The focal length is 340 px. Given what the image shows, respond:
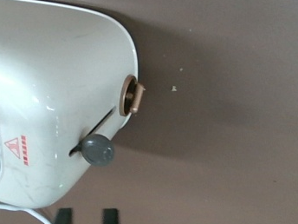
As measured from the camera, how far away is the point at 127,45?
31.1 cm

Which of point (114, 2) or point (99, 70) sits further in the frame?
point (114, 2)

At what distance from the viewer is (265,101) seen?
12.78 inches

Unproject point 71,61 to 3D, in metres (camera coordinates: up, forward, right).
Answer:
(0.036, 0.232, -0.055)

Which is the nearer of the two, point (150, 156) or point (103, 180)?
point (150, 156)

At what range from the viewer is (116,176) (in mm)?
417

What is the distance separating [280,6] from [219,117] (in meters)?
0.116

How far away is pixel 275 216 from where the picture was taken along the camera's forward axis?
374 mm

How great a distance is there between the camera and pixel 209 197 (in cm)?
38.9

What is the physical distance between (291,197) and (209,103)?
0.128 meters

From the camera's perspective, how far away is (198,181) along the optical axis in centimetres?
38.4

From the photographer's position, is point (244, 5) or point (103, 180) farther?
point (103, 180)

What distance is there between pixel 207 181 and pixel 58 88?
0.228 metres

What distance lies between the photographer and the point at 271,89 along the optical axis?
0.319m

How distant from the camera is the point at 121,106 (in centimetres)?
30.0

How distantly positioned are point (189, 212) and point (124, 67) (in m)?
0.203

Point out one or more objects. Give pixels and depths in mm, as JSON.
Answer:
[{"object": "toaster button", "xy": [99, 149], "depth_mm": 224}, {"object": "round brass-rimmed dial", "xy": [131, 96], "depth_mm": 313}]

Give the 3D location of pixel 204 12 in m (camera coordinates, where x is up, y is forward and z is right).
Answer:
(0.089, 0.306, 0.049)
